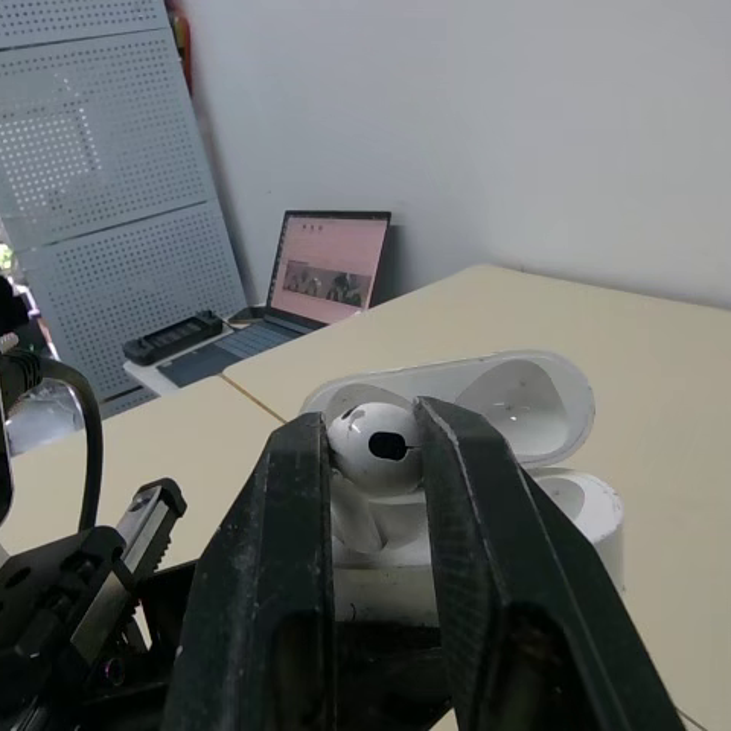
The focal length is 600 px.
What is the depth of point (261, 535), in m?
0.067
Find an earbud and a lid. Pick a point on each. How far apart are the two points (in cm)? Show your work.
Earbud: at (375, 445), depth ≈ 9.5 cm
Lid: at (530, 395), depth ≈ 10.9 cm
Difference across the image ≈ 3.1 cm
Depth difference = 10.9 - 9.5 = 1.4 cm
Straight-line distance = √(difference across the image² + depth difference²) = √(3.1² + 1.4²) = 3.4 cm
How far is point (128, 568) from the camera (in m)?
0.142
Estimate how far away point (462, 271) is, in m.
0.846
